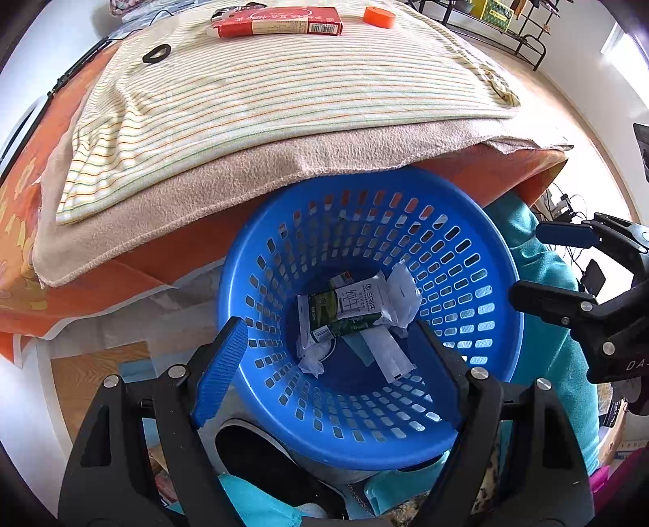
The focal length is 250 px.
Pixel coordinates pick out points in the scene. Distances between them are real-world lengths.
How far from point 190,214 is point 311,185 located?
102 millimetres

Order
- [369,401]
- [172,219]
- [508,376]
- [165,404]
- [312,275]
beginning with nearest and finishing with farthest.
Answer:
[165,404]
[172,219]
[508,376]
[369,401]
[312,275]

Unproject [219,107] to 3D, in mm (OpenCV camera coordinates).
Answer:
(-74, -104, 141)

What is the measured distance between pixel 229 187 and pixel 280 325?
0.247 meters

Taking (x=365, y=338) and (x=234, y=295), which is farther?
(x=365, y=338)

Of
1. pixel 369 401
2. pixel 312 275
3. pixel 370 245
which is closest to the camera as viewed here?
pixel 369 401

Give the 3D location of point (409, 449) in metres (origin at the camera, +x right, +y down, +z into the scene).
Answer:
(0.061, 0.141, 0.133)

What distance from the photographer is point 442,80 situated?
188mm

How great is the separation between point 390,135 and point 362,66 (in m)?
0.093

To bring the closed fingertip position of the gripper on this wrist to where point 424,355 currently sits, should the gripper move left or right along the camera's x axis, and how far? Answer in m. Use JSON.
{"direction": "right", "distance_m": 0.043}

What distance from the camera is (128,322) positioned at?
1.175 ft

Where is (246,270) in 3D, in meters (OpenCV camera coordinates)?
(-0.060, 0.012, 0.182)

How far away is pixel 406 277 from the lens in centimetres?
33.1

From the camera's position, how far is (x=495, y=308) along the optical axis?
19.5cm

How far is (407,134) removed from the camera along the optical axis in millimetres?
150

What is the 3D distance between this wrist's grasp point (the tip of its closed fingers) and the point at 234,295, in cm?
7.2

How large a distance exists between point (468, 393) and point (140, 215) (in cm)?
18.0

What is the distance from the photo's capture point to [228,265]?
0.539 feet

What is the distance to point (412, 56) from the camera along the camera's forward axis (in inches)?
7.63

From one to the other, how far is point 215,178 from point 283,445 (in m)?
0.409

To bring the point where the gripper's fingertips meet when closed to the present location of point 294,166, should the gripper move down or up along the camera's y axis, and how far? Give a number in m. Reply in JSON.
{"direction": "up", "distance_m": 0.084}

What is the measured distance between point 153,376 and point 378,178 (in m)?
0.484

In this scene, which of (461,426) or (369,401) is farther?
(369,401)

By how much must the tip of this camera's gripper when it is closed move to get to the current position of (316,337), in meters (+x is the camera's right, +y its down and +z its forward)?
(-0.012, 0.083, 0.214)

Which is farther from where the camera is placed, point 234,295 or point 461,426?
point 234,295

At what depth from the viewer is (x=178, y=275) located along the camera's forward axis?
9.82 inches

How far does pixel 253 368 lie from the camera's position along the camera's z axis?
16.4cm
